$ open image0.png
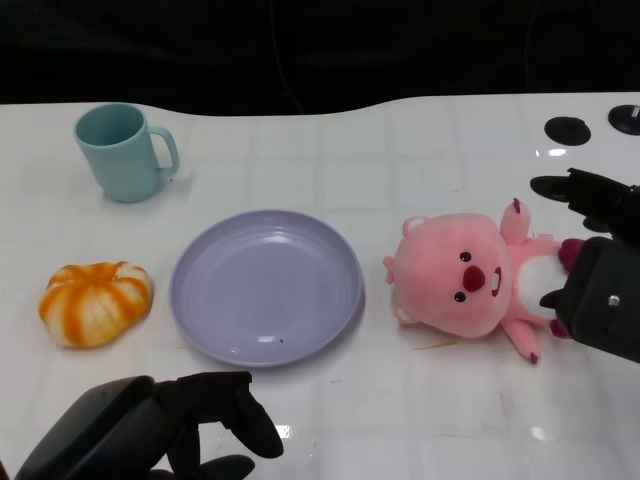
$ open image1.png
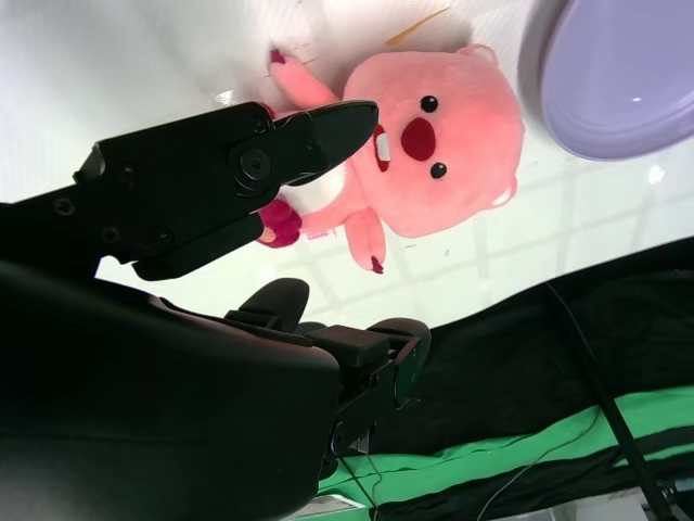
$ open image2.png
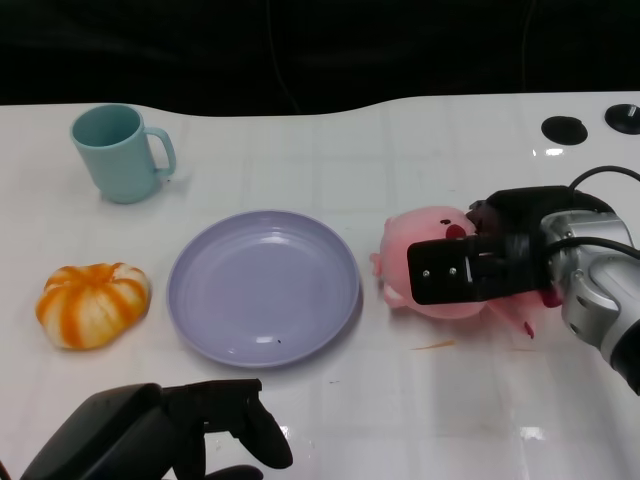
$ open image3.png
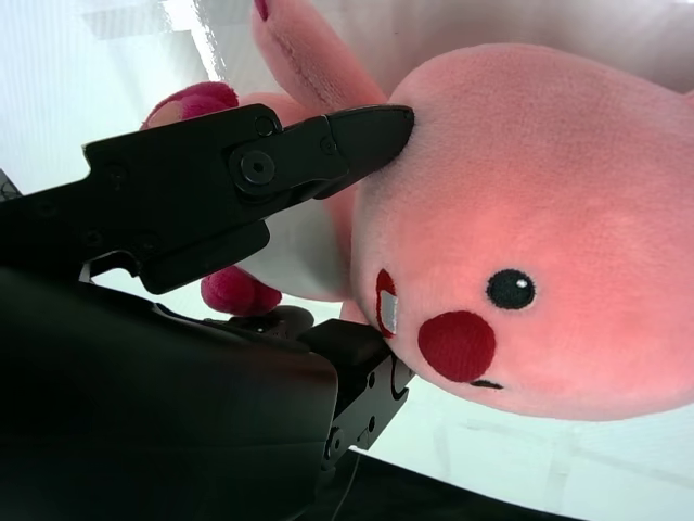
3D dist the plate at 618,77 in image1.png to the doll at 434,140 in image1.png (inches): 7.3
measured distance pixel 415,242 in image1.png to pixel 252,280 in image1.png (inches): 6.8
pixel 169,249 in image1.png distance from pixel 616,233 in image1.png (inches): 20.6
